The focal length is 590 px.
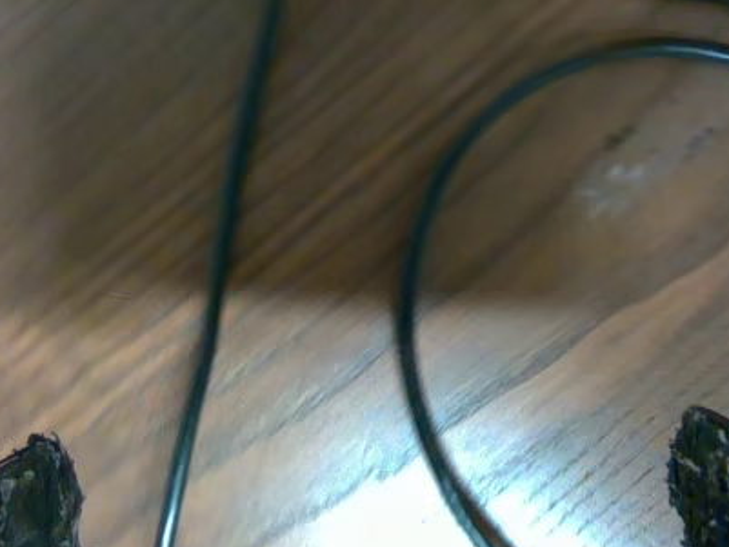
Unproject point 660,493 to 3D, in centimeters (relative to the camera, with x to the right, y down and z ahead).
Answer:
(4.5, 3.3, 9.0)

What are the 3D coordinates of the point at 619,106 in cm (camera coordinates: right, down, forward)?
(6.5, -4.3, 15.0)

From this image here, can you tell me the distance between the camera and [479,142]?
15.0 cm

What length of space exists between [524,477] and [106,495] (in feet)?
0.364

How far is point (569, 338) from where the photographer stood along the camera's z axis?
0.504 feet

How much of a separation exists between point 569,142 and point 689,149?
1.22 inches

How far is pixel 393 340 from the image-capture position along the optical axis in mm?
154

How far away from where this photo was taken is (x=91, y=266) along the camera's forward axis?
153 mm

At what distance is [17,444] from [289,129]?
0.110m

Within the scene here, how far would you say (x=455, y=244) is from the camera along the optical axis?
5.99 inches

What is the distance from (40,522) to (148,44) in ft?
0.376

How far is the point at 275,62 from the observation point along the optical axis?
5.88 inches

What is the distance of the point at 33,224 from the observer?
0.152 metres

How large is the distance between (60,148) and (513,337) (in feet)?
0.417

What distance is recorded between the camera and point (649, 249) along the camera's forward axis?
0.152 meters

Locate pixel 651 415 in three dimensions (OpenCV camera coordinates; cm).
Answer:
(7.5, 3.7, 15.5)

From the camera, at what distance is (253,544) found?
15.7cm
